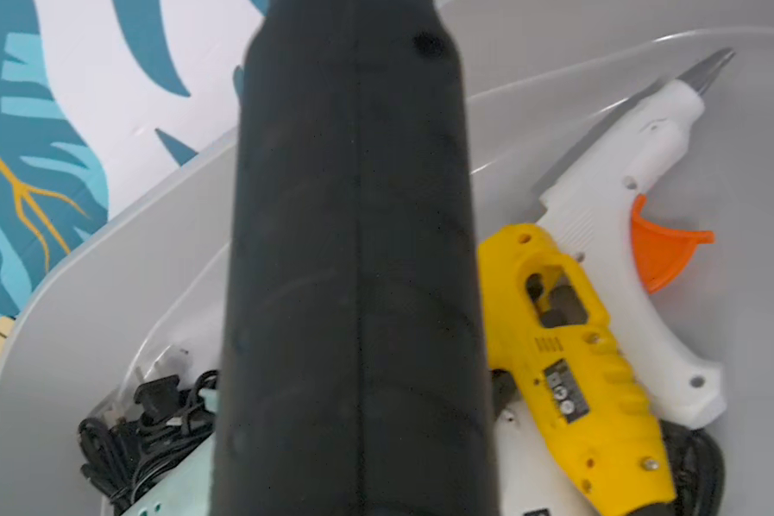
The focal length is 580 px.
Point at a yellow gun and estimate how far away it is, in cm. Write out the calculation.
Location: (573, 363)
Opposite edges: (549, 447), (645, 392)
Size in pixels = √((645 - 549)² + (447 - 392)²) = 111 px
True size ≈ 3.7 cm
Depth = focal length × true size / size in pixels = 580 × 3.7 / 111 = 19.3 cm
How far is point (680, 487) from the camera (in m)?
0.203
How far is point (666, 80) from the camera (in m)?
0.250
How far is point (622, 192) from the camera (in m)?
0.245
